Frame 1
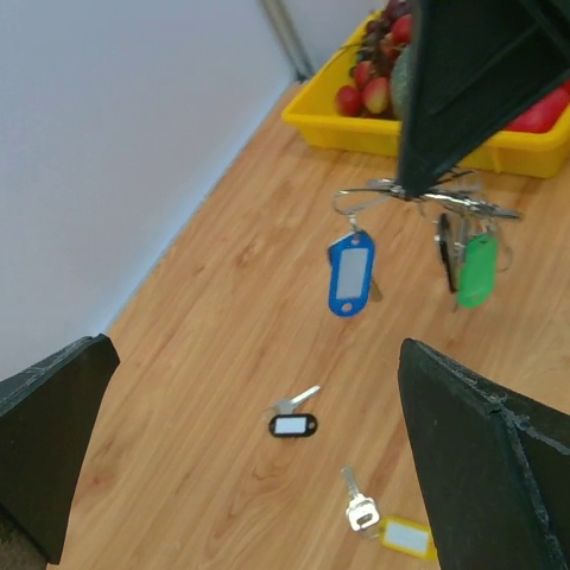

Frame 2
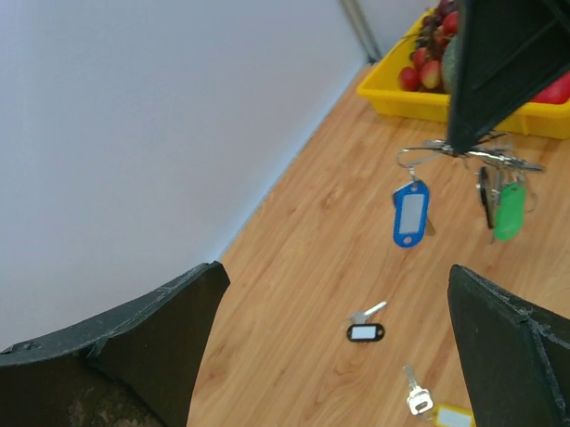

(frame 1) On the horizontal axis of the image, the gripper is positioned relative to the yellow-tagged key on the left.
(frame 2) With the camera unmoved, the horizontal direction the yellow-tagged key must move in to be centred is left.
